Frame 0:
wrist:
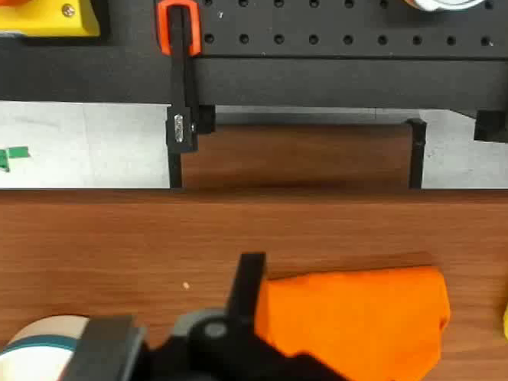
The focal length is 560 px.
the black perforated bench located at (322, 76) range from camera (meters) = 0.440
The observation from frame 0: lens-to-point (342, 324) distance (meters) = 0.468
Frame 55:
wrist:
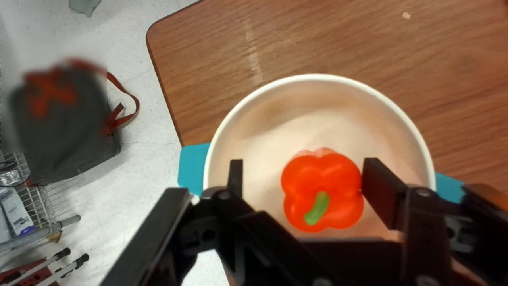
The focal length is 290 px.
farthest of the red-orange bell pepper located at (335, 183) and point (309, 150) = point (309, 150)
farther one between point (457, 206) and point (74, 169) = point (74, 169)
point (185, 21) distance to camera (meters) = 0.230
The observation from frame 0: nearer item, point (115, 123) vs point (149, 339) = point (149, 339)
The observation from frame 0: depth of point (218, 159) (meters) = 0.967
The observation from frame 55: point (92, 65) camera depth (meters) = 1.002
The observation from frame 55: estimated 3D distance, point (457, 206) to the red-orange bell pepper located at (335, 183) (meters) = 0.064
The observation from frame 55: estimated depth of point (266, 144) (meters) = 0.220
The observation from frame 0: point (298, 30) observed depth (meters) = 0.426
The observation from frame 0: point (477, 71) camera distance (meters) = 0.430
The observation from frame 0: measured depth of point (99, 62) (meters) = 0.450
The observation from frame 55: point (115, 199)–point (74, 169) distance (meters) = 0.188
